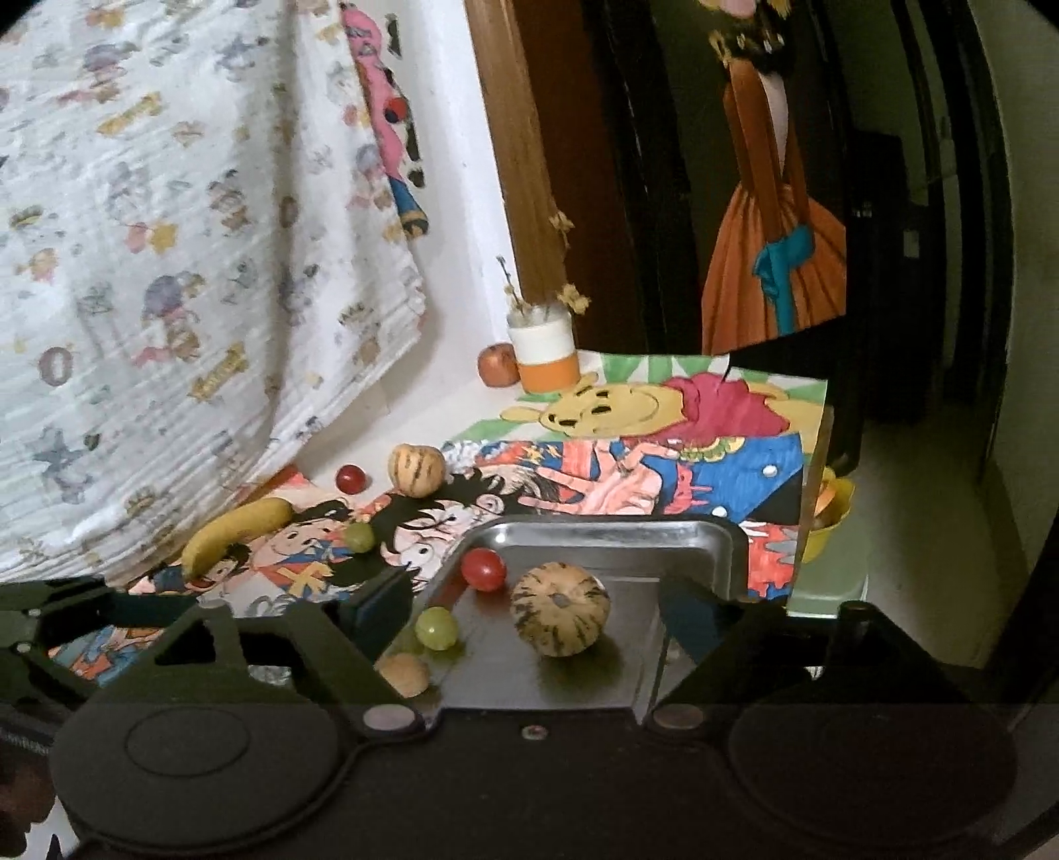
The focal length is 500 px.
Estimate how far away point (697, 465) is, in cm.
37.2
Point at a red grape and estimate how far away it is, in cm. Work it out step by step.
Position in the image: (484, 567)
Edges: (483, 548), (483, 593)
Span in the image = 593 - 548 = 45 px
True span ≈ 3.0 cm
Depth = focal length × true span / span in the image = 500 × 3.0 / 45 = 33.3 cm
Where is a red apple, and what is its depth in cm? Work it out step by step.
Position in the image: (498, 364)
Edges: (492, 345), (501, 387)
Span in the image = √((501 - 492)² + (387 - 345)²) = 43 px
True span ≈ 6.1 cm
Depth = focal length × true span / span in the image = 500 × 6.1 / 43 = 70.9 cm
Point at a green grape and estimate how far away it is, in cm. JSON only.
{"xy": [437, 627], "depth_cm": 27.6}
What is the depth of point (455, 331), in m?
0.683
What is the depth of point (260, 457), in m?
0.458
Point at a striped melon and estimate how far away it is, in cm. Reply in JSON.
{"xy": [560, 616], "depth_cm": 23.9}
